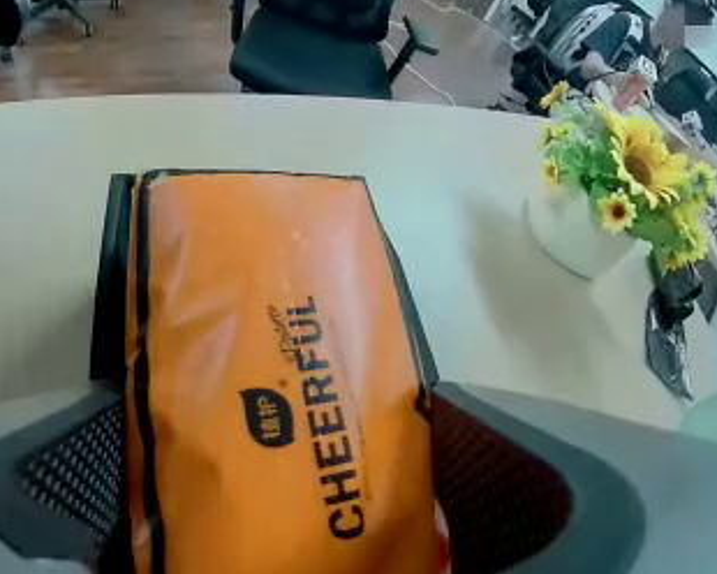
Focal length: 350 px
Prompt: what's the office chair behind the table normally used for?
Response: It's for sitting on, typically while working at a desk or table.

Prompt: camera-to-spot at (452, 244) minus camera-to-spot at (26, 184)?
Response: Approximately 153 mm.

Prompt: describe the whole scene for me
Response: A gripper is holding an orange pack with black lettering over a pale tabletop. A white pot of yellow artificial-looking sunflowers sits to the right, with a dark, shiny crumpled item near it. Behind the table there's a black office chair on a wood-look floor and some clutter at the upper right.

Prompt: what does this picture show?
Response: A close view of an orange pack held between gripper fingers above a light-colored table, with a pot of yellow flowers off to the right and an office chair behind.

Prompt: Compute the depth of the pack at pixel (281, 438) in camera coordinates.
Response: Approximately 69 mm.

